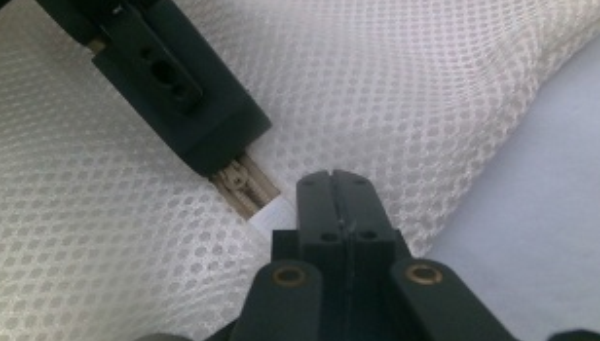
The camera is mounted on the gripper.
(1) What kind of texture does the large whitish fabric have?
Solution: An open mesh with small holes
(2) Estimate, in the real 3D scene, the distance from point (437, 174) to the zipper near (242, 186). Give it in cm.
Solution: 4.7 centimetres.
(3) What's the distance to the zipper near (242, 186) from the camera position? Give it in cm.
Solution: 10.5 centimetres.
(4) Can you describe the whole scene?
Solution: Two dark gripper-like tools are positioned over a pale mesh fabric item, one coming from the upper left and the other from the bottom of the view. Between them is a beige zipper with a small white piece at its end. A smooth, pale bluish surface shows at the right.
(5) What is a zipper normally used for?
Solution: It is used to open and close an item such as a bag or a garment.
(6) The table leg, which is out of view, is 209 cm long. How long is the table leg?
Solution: The table leg is 209 cm long.
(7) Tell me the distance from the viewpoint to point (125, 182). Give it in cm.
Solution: 10.8 centimetres.
